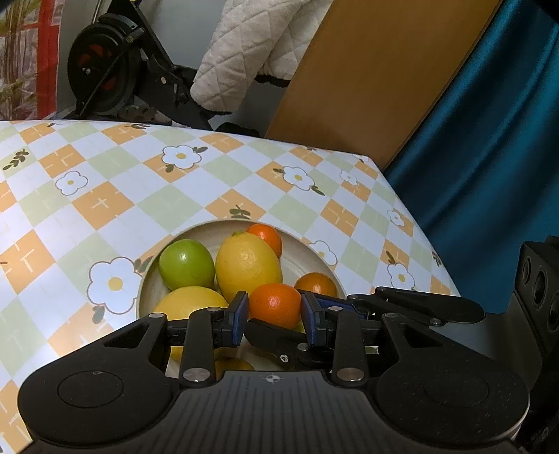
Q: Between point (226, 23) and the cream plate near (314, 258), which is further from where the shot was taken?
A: Point (226, 23)
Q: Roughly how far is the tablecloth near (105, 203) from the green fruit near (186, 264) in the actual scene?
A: Approx. 13.8 cm
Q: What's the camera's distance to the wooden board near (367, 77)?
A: Approx. 46.0 cm
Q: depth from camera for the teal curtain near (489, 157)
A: Approx. 40.0 cm
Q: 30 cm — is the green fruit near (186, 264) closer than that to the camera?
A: Yes
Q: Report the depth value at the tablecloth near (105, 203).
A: Approx. 23.9 cm
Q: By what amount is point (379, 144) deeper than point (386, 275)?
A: Approx. 23.3 cm
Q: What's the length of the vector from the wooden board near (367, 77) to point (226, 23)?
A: Approx. 41.1 cm
